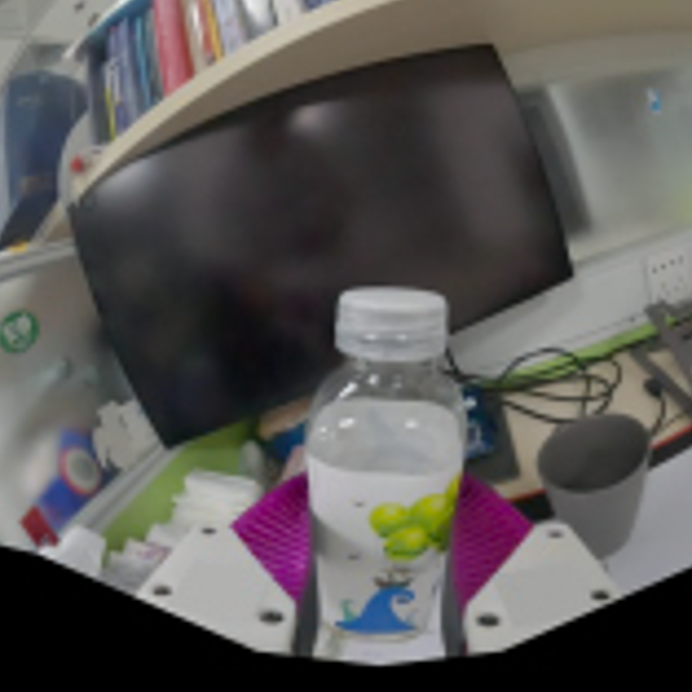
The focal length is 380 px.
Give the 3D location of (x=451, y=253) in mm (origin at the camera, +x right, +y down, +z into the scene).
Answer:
(113, -99, 395)

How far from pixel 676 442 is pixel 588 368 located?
22.3 cm

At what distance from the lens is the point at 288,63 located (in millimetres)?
281

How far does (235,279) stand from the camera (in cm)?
38.5

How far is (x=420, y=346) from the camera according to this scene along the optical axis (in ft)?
0.337

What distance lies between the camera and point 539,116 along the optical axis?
0.405m

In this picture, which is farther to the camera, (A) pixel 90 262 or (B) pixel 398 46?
(A) pixel 90 262

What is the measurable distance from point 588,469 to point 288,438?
37.6 cm

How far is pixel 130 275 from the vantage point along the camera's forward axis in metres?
0.373

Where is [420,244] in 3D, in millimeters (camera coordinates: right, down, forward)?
(78, -106, 390)

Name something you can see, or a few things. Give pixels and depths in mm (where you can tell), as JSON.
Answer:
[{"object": "grey cup", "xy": [592, 482], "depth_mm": 260}, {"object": "water bottle", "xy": [394, 442]}]

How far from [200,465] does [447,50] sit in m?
0.597

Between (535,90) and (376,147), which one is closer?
(376,147)

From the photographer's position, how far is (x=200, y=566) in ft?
0.260

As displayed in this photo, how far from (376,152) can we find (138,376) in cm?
36.4

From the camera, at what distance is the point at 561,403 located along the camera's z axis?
44.5 cm

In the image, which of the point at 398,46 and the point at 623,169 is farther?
the point at 623,169

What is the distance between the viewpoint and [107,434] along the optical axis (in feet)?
1.205
